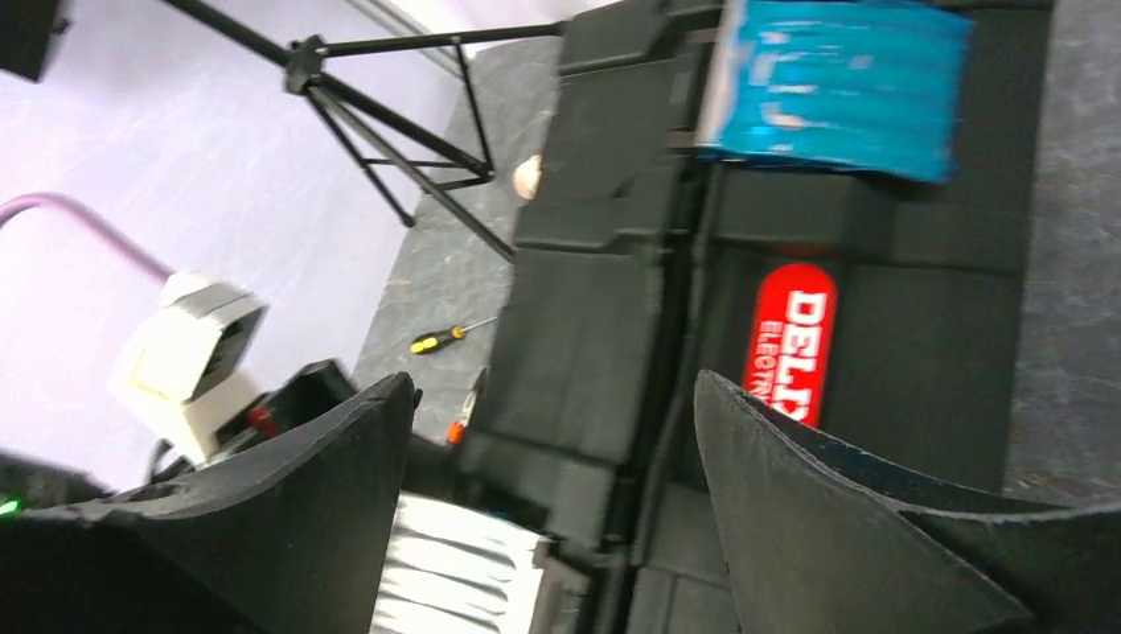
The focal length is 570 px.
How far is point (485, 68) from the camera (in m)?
0.846
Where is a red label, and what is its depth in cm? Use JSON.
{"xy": [792, 329], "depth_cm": 20.4}
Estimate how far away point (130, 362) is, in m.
0.235
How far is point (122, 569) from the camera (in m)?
0.052
